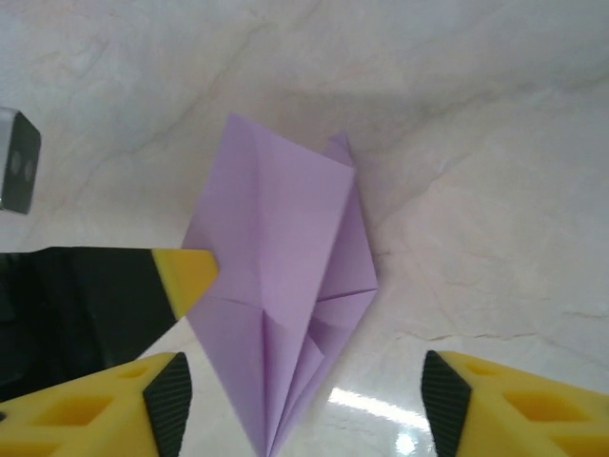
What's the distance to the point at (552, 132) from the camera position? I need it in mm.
Its depth is about 176 millimeters.
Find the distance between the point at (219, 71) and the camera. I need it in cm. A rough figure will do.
About 29 centimeters.
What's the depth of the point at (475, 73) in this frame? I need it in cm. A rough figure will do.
Roughly 19 centimeters.
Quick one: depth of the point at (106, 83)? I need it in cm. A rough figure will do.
Estimated at 37 centimeters.
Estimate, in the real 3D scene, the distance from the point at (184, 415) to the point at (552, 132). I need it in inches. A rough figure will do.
Estimated: 8 inches.
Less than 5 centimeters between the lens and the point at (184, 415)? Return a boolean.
false
